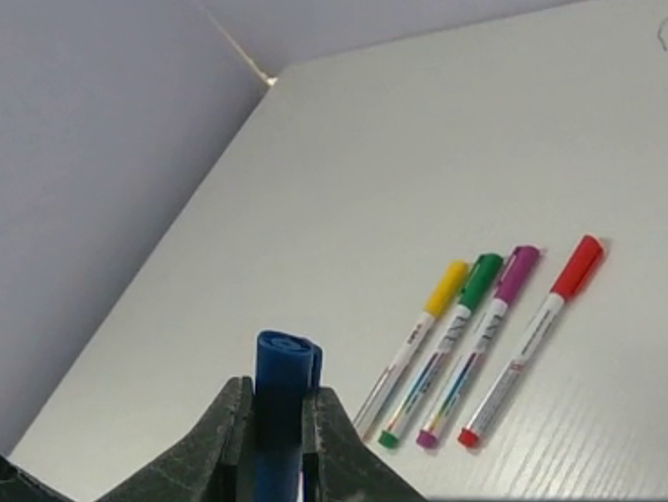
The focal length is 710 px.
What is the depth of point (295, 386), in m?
0.143
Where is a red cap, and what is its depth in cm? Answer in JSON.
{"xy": [583, 258], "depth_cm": 40.5}
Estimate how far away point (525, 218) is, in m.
0.464
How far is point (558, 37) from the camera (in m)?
0.558
